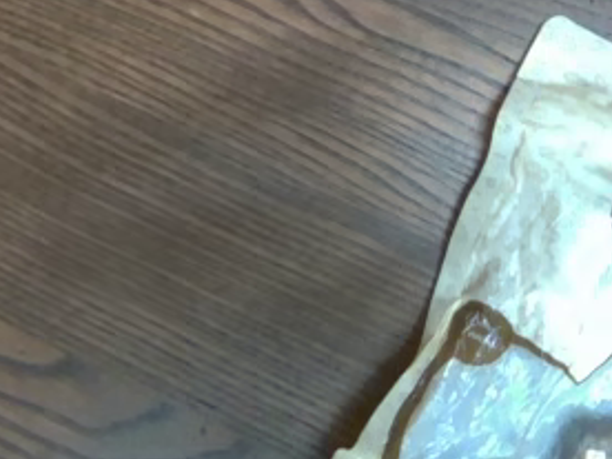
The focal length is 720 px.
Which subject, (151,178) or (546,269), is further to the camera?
(151,178)

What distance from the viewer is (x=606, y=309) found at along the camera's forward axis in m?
0.223

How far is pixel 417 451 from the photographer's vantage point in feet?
0.790

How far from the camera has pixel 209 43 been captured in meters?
0.253

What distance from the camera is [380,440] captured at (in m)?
0.240

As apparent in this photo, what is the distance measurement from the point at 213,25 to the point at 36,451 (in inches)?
6.55

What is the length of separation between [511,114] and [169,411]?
0.158 metres

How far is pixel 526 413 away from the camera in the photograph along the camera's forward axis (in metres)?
0.238

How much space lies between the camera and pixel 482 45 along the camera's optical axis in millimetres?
245

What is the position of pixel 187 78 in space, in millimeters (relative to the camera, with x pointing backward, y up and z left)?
(-255, 54, 42)

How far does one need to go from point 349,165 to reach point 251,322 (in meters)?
0.065

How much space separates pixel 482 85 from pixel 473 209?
4.4 cm

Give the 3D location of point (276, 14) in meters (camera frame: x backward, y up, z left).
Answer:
(-0.251, 0.076, 0.011)

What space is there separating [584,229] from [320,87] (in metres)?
0.100

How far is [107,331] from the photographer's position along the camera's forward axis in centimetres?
26.4

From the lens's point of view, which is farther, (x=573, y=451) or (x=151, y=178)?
(x=151, y=178)

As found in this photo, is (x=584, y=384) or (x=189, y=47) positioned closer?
(x=584, y=384)

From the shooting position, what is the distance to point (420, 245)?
0.826 ft

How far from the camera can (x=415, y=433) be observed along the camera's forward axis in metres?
0.240

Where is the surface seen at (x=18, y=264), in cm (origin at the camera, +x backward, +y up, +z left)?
(-26.6, -1.2, 10.4)

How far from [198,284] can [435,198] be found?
0.089 meters
